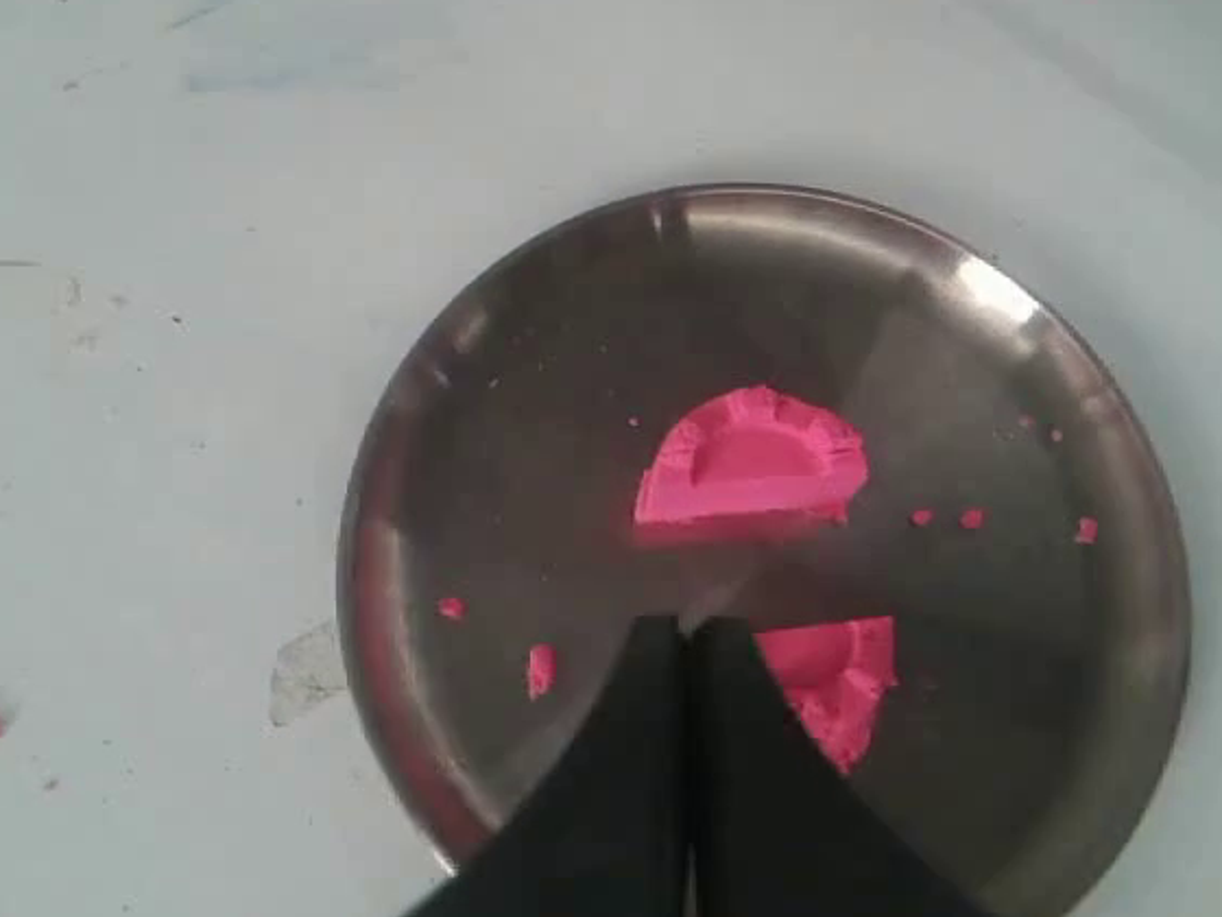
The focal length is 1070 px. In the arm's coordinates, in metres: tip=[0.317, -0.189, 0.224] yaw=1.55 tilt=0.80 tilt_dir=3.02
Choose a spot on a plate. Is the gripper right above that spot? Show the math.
Plate: at (1028, 592)
Spot straight below the gripper: (608, 828)
Offset right in the image ≈ 0.133 m
Offset up in the image ≈ 0.072 m
Image right, in the arm's axes = (cos(yaw), sin(yaw)) = (cos(1.55), sin(1.55)) = (0.021, 1.000)
Image up, in the arm's axes = (-sin(yaw), cos(yaw)) = (-1.000, 0.021)
Move = offset right × image right + offset up × image up = 0.133 × (0.021, 1.000) + 0.072 × (-1.000, 0.021) = (-0.069, 0.135) m
Goal = tip + move = (0.317, -0.189) + (-0.069, 0.135) = (0.248, -0.054) m
Length of the move = √((-0.069)² + 0.135²) = 0.152 m
Lined up (within 0.02 m)? 0.152 ≥ 0.02, so no
